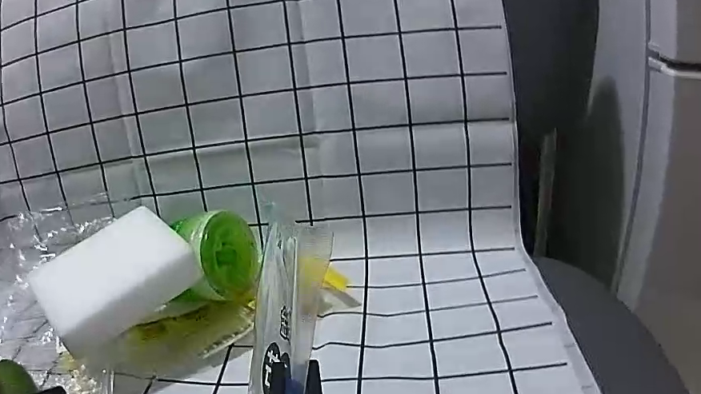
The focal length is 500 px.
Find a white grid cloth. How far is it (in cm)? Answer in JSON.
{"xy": [301, 45], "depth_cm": 37.8}
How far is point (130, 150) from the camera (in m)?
0.420
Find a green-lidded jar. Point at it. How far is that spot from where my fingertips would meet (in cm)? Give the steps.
Where the fingertips would meet: at (295, 392), depth ≈ 12.9 cm
Green-lidded jar: at (226, 244), depth ≈ 35.3 cm
Ahead = object depth - fingertip depth = 35.3 - 12.9 = 22.4 cm
Right of the fingertips ≈ -4.8 cm
Down from the fingertips ≈ -4.5 cm
Distance = √(ahead² + right² + down²) = √(22.4² + (-4.8)² + (-4.5)²) = 23.3 cm
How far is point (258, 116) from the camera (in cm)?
40.2
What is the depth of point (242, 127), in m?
0.407
